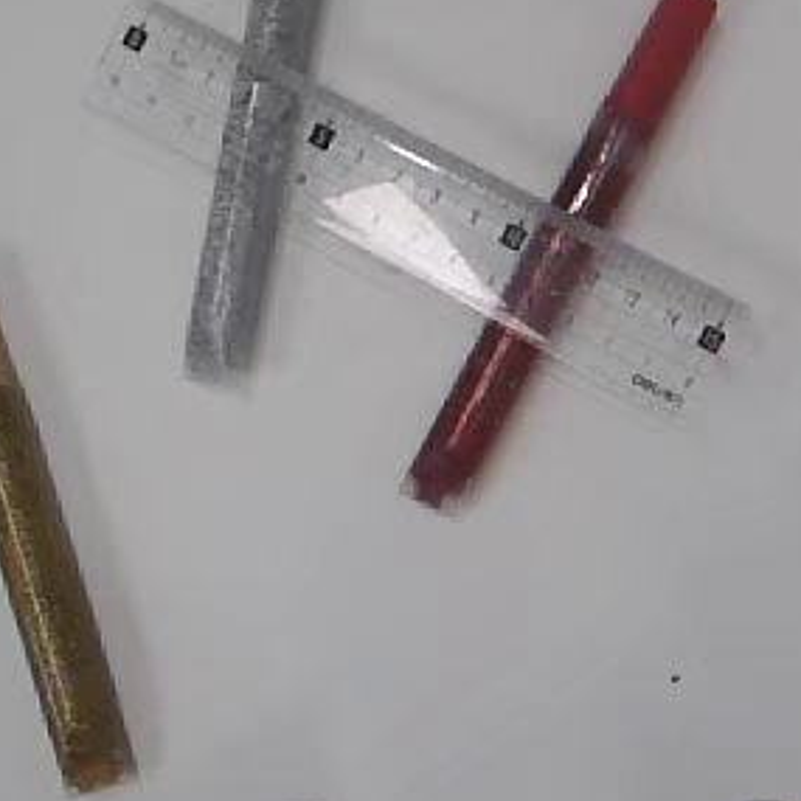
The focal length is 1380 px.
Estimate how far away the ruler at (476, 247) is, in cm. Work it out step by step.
Real size ≈ 15.9 cm
Edges: (105, 55), (717, 372)
Size in pixels = √((717 − 105)² + (372 − 55)²) = 689 px
Depth = focal length × real size / size in pixels = 1380 × 15.9 / 689 = 31.8 cm
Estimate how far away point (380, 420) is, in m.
0.326
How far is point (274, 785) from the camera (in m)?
0.327
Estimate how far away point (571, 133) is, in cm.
32.1
